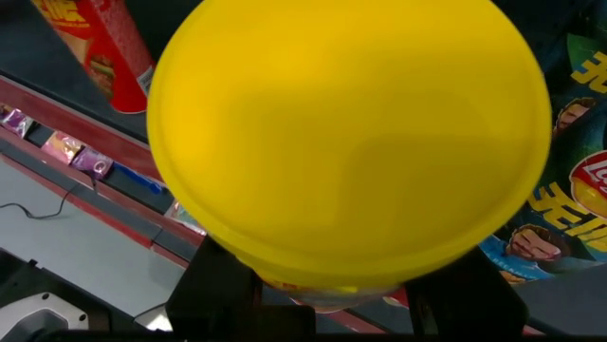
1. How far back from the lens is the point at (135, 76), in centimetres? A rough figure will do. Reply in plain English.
The distance between the lens and the point at (135, 76) is 32 centimetres.
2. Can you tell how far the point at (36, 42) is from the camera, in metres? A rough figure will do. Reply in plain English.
The depth of the point at (36, 42) is 0.45 metres.
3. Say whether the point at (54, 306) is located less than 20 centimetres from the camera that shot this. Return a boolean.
false
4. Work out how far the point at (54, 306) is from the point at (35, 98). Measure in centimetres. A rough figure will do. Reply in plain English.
Measured in 3D, the distance from the point at (54, 306) to the point at (35, 98) is 26 centimetres.
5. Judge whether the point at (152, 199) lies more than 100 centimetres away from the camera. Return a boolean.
false
